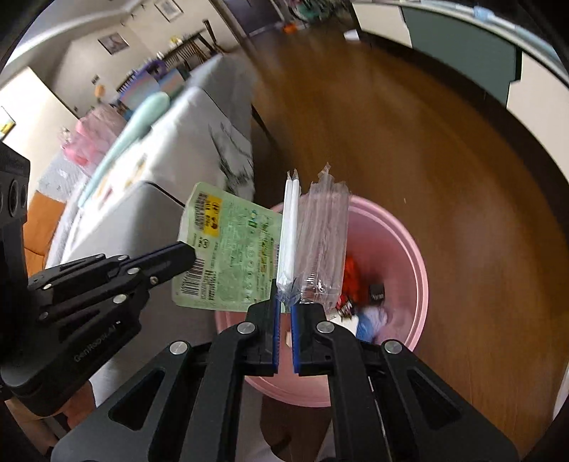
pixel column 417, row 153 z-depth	0.550 m
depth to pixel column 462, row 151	0.478 m
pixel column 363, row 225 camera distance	0.264 m
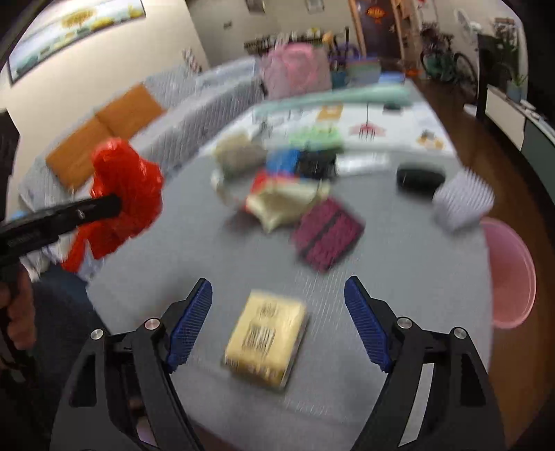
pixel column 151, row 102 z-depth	1.265 m
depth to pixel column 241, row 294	0.215 m
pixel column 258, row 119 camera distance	0.575 m
